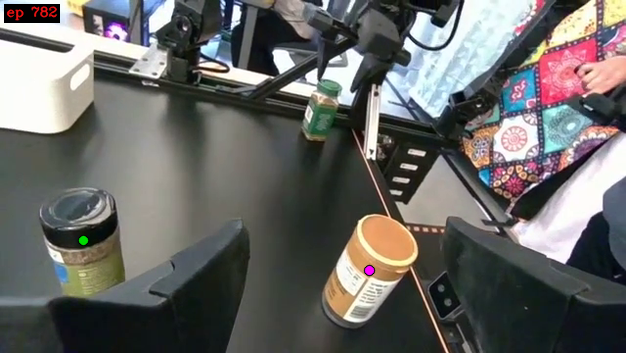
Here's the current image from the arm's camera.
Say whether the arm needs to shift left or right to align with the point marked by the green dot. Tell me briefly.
Confirmed: left.
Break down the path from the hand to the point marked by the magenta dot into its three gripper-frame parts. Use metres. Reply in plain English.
0.036 m to the right, 0.111 m down and 0.133 m forward from the fingertips.
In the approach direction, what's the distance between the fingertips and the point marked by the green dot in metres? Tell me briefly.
About 0.092 m, forward only.
